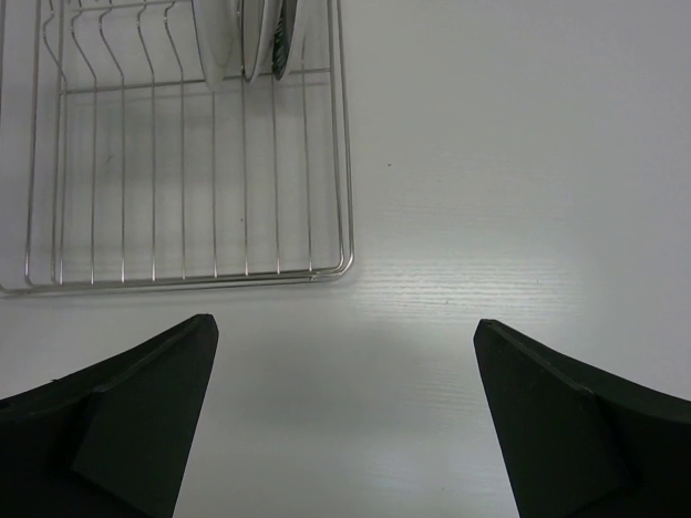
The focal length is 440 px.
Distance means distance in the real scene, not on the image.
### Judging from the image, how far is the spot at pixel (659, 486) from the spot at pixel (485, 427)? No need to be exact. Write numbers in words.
Thirty-six centimetres.

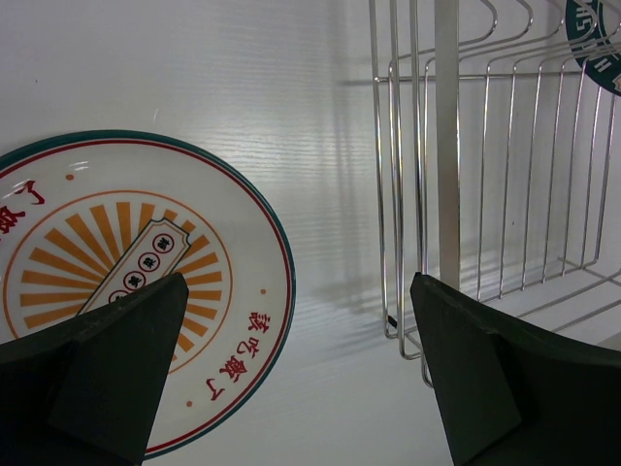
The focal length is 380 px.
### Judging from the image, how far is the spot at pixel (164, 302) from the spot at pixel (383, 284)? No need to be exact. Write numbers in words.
Twenty-two centimetres.

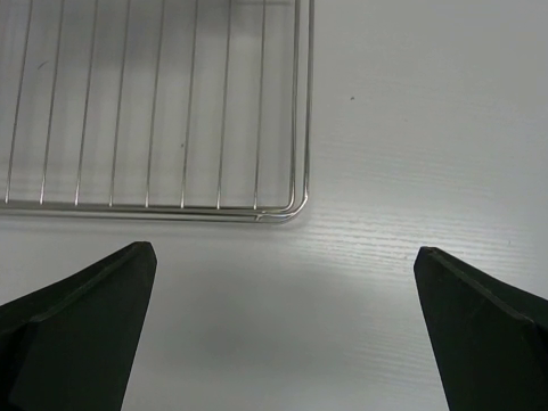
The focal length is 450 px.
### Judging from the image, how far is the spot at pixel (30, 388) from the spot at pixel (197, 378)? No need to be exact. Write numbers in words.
Thirty-one centimetres.

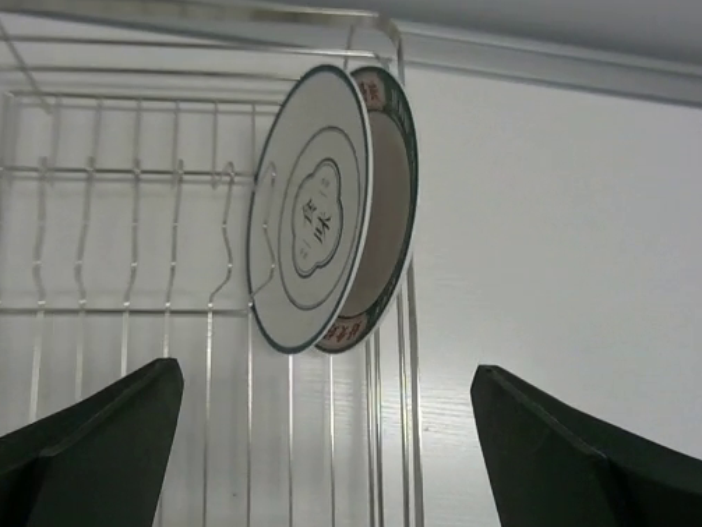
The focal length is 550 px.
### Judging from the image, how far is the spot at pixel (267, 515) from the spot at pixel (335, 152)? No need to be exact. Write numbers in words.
Twenty-six centimetres.

